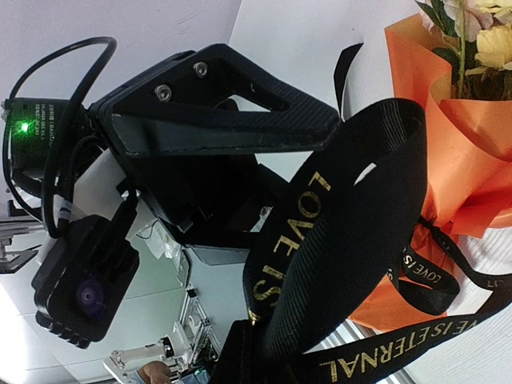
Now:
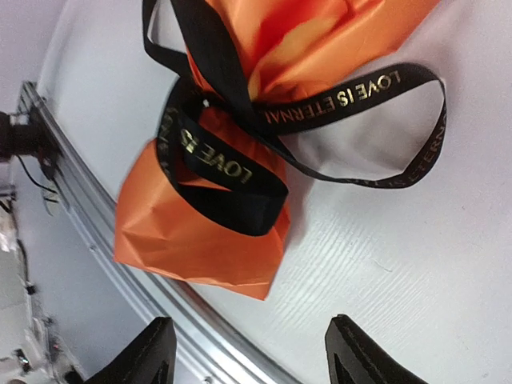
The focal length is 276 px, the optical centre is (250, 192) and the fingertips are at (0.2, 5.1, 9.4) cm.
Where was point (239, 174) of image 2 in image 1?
[434, 278]
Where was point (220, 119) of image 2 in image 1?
[424, 237]
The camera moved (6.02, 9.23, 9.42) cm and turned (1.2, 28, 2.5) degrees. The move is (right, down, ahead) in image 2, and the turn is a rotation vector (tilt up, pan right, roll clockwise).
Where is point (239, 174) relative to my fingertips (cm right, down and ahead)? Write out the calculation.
Same point in image 1: (434, 278)
Lens distortion: too large to triangulate
Depth: about 16.4 cm
Right of the camera = (x - centre x) * depth / focal length = (239 - 250) * 16.4 / 276 = -0.7 cm
Down from the camera = (y - centre y) * depth / focal length = (174 - 192) * 16.4 / 276 = -1.1 cm
Offset = (right, down, depth) - fingertips = (-0.7, -1.1, 16.4) - (0.2, 5.1, 9.4) = (-0.9, -6.2, 7.0) cm
Between the fingers? no
